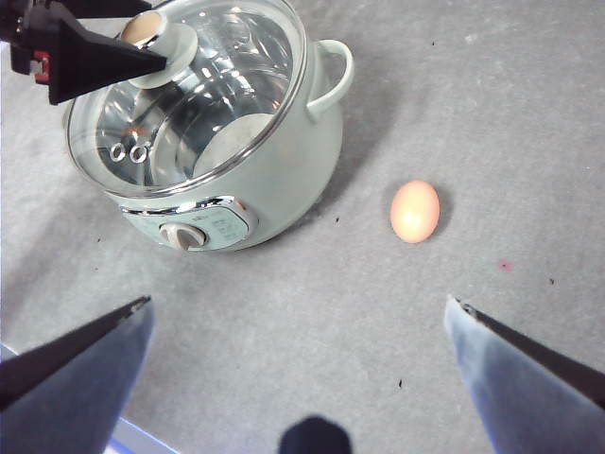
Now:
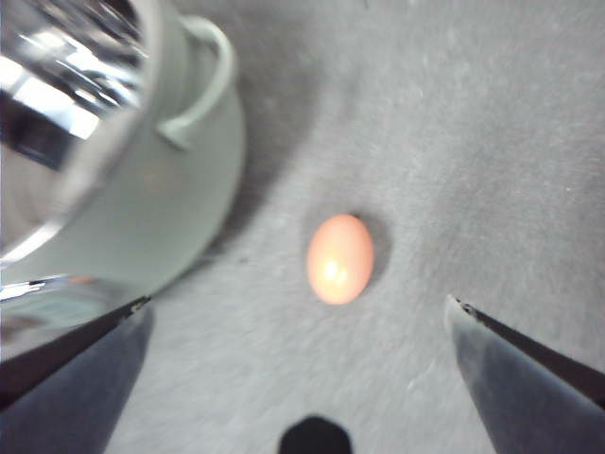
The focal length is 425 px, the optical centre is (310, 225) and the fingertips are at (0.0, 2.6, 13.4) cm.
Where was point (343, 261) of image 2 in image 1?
[418, 211]
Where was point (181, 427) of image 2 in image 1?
[292, 332]
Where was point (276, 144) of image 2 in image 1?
[363, 139]
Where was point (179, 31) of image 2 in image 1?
[316, 48]
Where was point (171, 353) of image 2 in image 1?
[283, 281]
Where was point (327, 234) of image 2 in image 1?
[405, 193]
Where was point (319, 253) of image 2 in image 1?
[400, 205]
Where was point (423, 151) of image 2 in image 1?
[476, 143]
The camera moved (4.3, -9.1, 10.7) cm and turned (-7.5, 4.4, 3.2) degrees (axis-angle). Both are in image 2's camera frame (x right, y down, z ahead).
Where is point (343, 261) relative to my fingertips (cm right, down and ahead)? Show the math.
Same point in image 1: (418, 211)
Lens distortion: small
Corrected for the turn = (418, 211) rotated by (7.5, -4.4, -3.2) degrees = (383, 150)
Shift in y = 150 - 261 = -111 px
Pixels from centre = 150 - 225 = -75 px
Depth = (focal length * move down - pixels from centre * move ahead) / shift = (425 * (-9.1) - (-75) * 10.7) / (-111) = (-3867.5 - (-802.5)) / (-111) = -3065 / (-111) = 27.6 cm
Right of the camera = (x - centre x) * depth / focal length = (343 - 310) * 27.6 / 425 = 2.1 cm
Down from the camera = (y - centre y) * depth / focal length = (261 - 225) * 27.6 / 425 = 2.3 cm
From the fingertips = (right, down, depth) - fingertips = (2.1, 2.3, 27.6) - (0.0, 2.6, 13.4) = (2.1, -0.3, 14.2) cm
Between the fingers? no
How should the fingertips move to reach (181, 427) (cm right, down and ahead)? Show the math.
Same point in image 1: (292, 332)
Lens distortion: small
Corrected for the turn = (292, 332) rotated by (7.5, -4.4, -3.2) degrees = (264, 277)
Shift in y = 277 - 427 = -150 px
Pixels from centre = 277 - 225 = 52 px
Depth = (focal length * move down - pixels from centre * move ahead) / shift = (425 * (-9.1) - 52 * 10.7) / (-150) = (-3867.5 - 556.4) / (-150) = -4423.9 / (-150) = 29.5 cm
Right of the camera ≈ -8.8 cm
Down from the camera ≈ 13.9 cm
From the fingertips = (right, down, depth) - fingertips = (-8.8, 13.9, 29.5) - (0.0, 2.6, 13.4) = (-8.8, 11.3, 16.1) cm
Between the fingers? no
